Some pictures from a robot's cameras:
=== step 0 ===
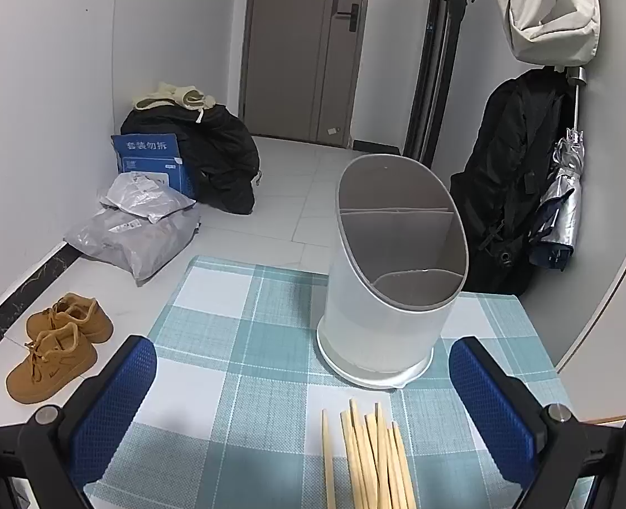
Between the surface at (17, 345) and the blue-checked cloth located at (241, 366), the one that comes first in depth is the blue-checked cloth located at (241, 366).
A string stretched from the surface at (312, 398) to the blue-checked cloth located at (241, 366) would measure 6.9 centimeters.
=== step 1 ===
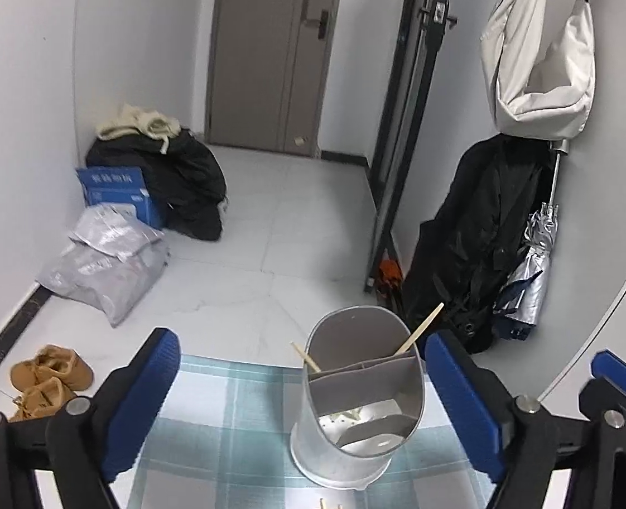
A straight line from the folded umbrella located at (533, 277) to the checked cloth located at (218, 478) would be 49.8 centimeters long.
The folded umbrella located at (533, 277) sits 44.7 centimeters from the camera.
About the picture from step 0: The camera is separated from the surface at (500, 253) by 50.0 centimeters.
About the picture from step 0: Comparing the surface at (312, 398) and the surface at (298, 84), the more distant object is the surface at (298, 84).
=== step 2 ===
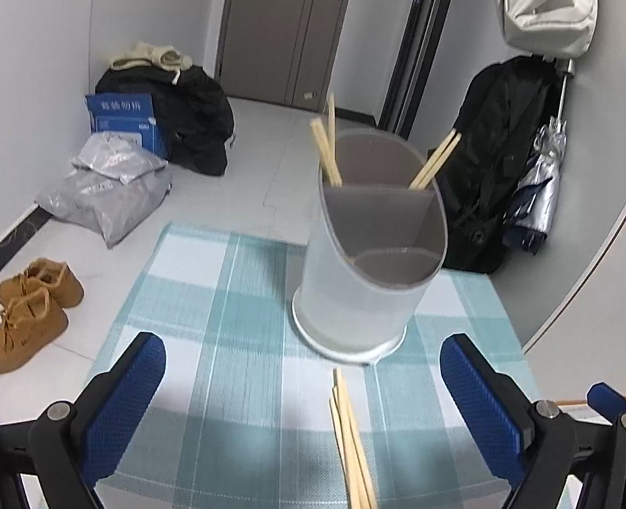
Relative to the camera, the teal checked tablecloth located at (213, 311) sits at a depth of 31.6 centimeters.
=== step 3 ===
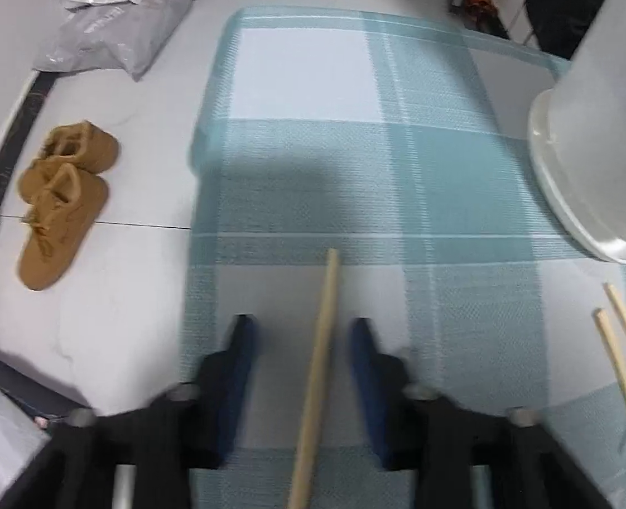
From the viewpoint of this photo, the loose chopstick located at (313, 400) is 11.9 centimeters away.
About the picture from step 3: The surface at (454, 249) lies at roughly 13.9 centimeters from the camera.
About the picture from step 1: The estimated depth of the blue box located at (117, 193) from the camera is 110.3 centimeters.
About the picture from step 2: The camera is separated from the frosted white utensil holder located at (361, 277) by 23.6 centimeters.
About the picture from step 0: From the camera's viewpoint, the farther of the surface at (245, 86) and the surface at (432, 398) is the surface at (245, 86).
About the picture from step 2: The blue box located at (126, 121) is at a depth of 105.2 centimeters.
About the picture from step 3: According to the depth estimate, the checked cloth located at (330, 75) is 16.2 centimeters from the camera.
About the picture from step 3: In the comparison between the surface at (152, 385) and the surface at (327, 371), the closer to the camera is the surface at (327, 371).
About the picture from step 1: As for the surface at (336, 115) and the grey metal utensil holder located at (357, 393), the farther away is the surface at (336, 115).
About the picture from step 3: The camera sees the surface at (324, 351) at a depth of 12.4 centimeters.
